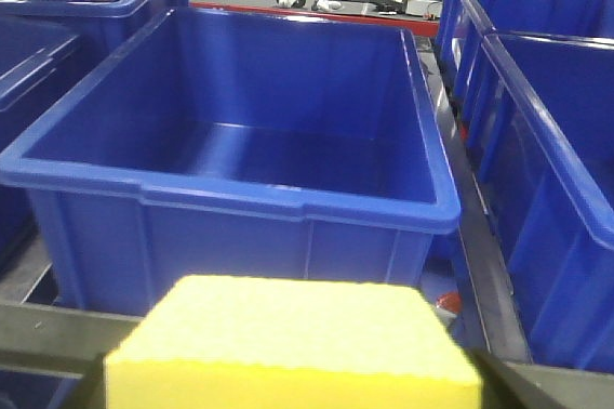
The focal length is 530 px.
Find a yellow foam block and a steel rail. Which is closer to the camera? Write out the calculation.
Yellow foam block: at (293, 380), depth ≈ 7.6 cm
Steel rail: at (9, 325), depth ≈ 50.6 cm
Comparison: 7.6 < 50.6
Closer: yellow foam block
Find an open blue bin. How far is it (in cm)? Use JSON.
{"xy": [229, 198], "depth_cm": 40.4}
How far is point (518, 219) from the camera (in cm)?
57.3
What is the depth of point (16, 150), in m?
0.425
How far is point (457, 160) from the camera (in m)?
0.746
